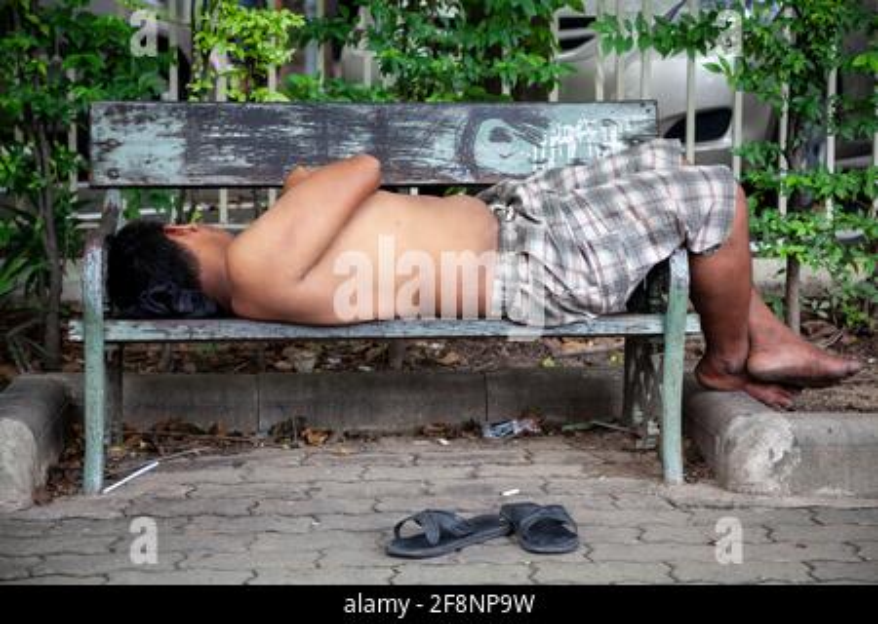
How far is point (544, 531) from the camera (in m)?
4.06
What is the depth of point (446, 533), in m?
4.02
